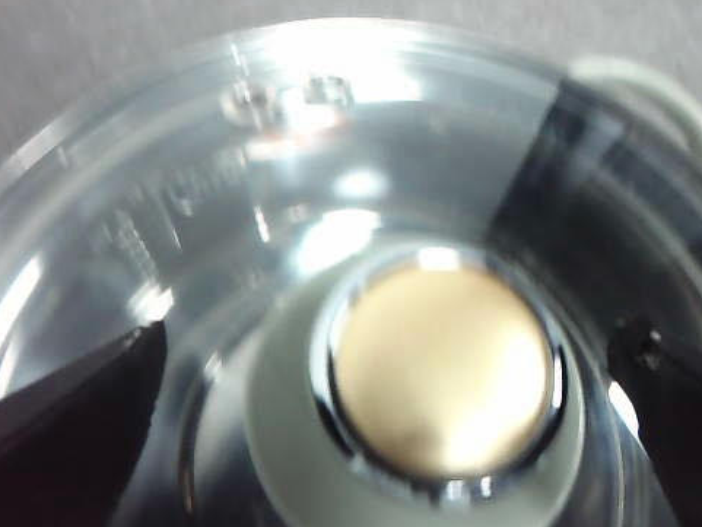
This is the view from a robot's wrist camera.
Is the lid at (206,190) right of the gripper or left of it? Return JSON.
Answer: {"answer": "left"}
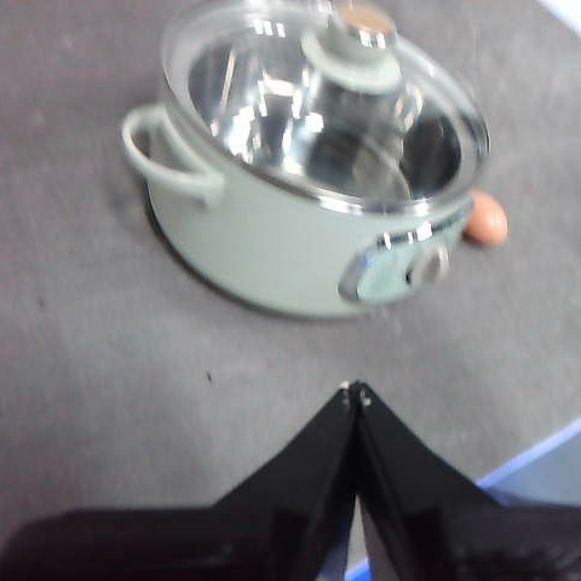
Is the egg at (485,219) right of the gripper or left of it? Return JSON.
Answer: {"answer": "right"}
